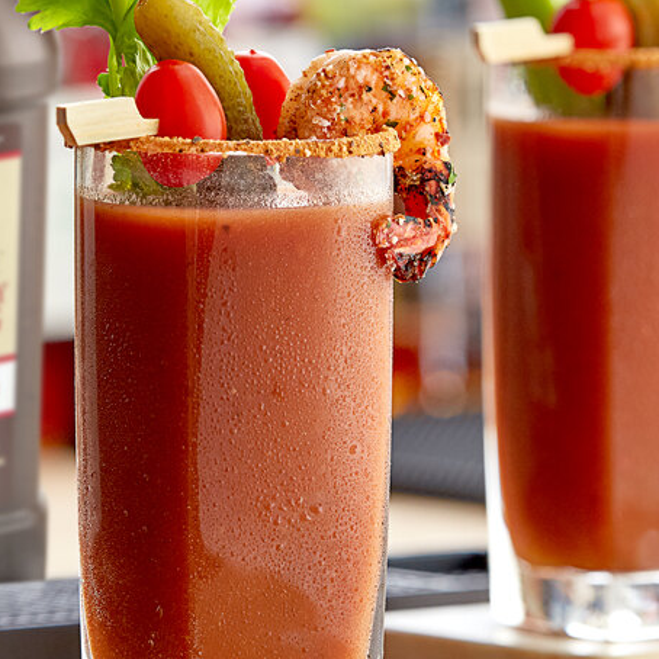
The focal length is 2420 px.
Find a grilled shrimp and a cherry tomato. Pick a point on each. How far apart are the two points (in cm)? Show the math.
Grilled shrimp: at (415, 127), depth ≈ 57.1 cm
Cherry tomato: at (180, 119), depth ≈ 54.9 cm
Difference across the image ≈ 5.5 cm
Depth difference = 57.1 - 54.9 = 2.2 cm
Total distance = √(difference across the image² + depth difference²) = √(5.5² + 2.2²) = 5.9 cm
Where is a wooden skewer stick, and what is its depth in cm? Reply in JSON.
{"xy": [103, 122], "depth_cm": 54.6}
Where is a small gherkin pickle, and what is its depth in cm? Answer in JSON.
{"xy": [201, 51], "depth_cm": 55.3}
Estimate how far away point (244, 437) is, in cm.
56.0
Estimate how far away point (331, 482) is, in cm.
56.8
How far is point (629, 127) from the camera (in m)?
0.650
